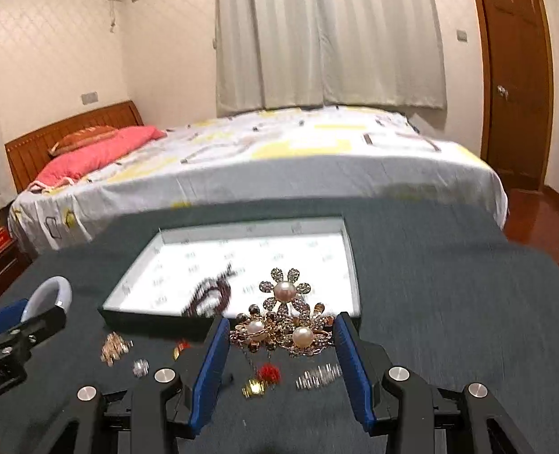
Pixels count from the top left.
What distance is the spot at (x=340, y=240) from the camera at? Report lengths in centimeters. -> ~42.0 cm.
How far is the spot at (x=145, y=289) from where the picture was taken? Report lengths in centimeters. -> ~37.4 cm.
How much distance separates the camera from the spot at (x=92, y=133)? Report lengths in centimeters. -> ~129.7 cm.
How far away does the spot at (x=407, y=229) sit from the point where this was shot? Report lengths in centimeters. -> ~44.0 cm.
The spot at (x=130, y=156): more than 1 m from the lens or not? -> Yep.
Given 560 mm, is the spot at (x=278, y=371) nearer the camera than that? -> Yep.
